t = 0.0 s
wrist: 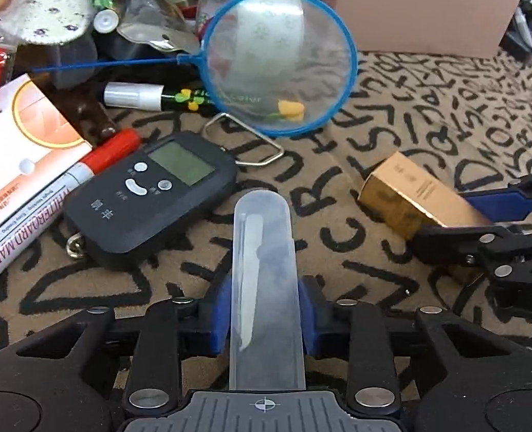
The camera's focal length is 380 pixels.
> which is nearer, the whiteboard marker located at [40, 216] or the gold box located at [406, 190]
The whiteboard marker
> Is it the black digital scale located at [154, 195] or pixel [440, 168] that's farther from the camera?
Pixel [440, 168]
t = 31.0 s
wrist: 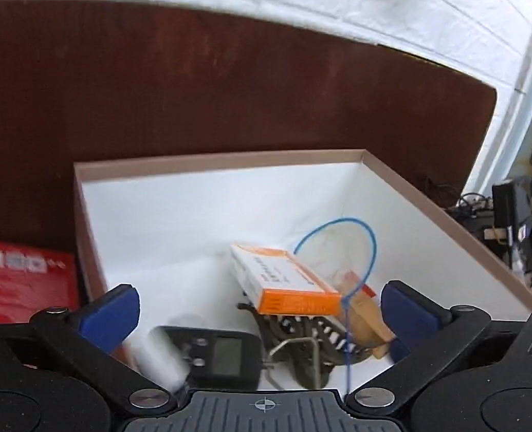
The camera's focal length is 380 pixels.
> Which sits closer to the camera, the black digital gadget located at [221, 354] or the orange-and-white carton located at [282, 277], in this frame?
The black digital gadget
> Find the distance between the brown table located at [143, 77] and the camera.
248 millimeters
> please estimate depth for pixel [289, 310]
279 millimeters
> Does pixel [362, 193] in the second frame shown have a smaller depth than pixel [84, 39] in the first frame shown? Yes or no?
No
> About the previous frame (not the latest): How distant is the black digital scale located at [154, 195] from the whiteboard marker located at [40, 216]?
57 millimeters
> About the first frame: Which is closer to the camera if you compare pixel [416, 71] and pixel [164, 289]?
Pixel [164, 289]
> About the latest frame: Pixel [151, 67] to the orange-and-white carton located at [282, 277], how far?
188 millimeters
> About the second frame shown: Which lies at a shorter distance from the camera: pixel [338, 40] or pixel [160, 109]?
Pixel [160, 109]
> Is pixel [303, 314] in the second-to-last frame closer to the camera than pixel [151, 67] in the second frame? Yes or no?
Yes
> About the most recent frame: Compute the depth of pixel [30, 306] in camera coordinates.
221 millimeters
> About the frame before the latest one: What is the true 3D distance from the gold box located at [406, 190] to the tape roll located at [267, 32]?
122 millimeters
